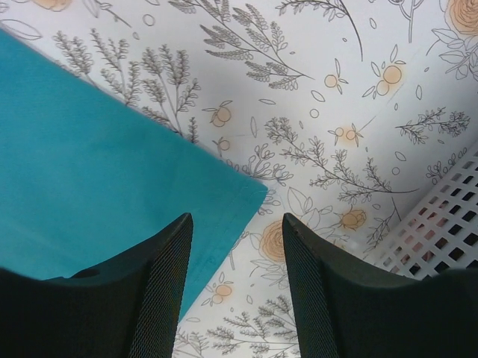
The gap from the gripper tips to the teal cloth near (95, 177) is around 109 mm.
